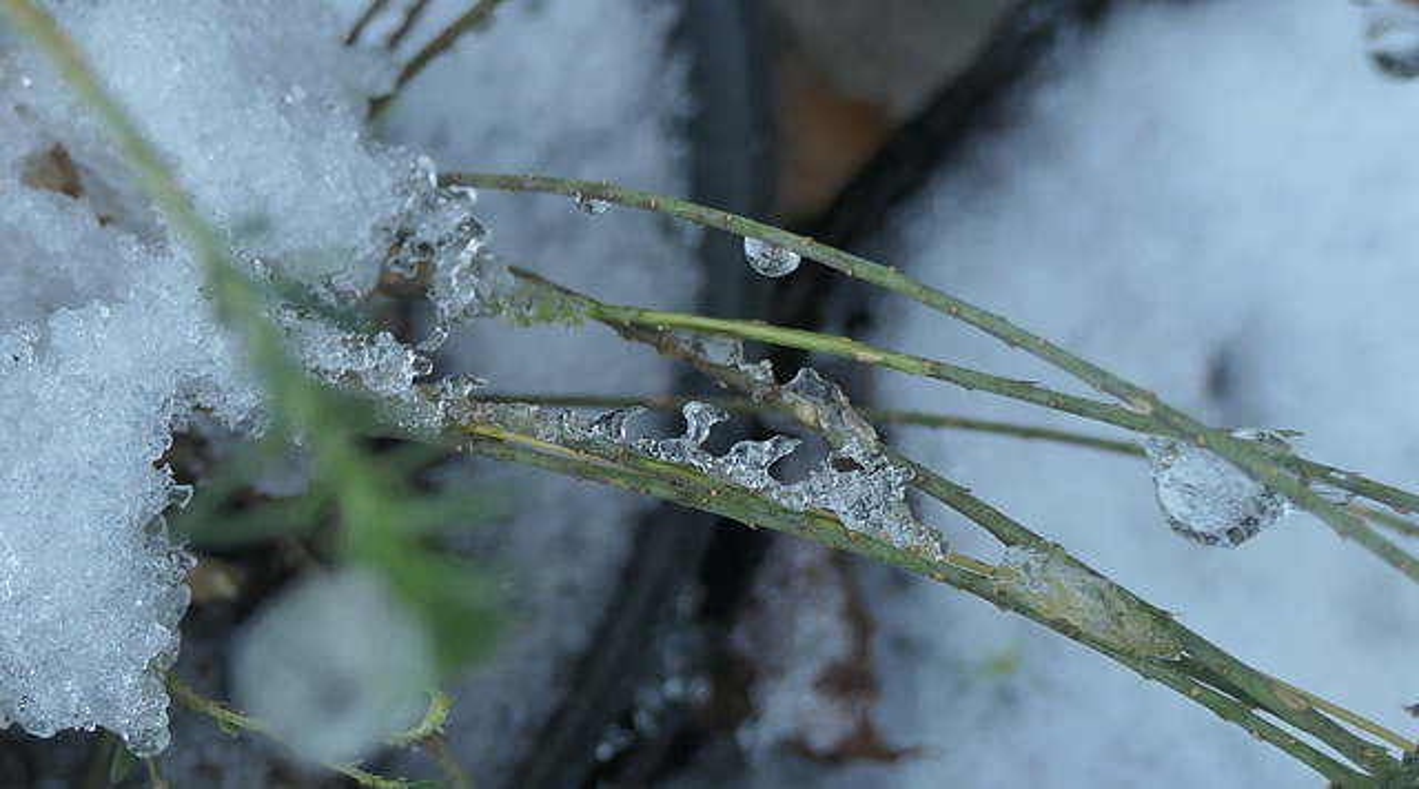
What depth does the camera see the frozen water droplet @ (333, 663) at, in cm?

7.9 centimeters.

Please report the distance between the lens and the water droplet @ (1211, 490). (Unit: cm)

10.7 centimeters.

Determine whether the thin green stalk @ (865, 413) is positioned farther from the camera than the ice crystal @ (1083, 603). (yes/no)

Yes.

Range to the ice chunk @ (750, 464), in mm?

112 millimeters.

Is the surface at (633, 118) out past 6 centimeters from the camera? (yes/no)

Yes.

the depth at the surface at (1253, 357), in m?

0.159 meters.

